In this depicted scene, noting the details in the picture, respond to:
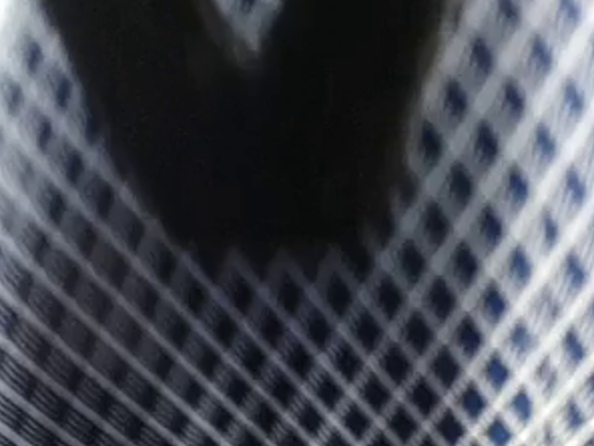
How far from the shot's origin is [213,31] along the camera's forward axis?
49 millimetres

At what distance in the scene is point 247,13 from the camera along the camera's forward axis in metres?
0.049

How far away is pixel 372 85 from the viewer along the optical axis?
0.161 ft

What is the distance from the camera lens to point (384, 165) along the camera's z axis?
1.80 inches
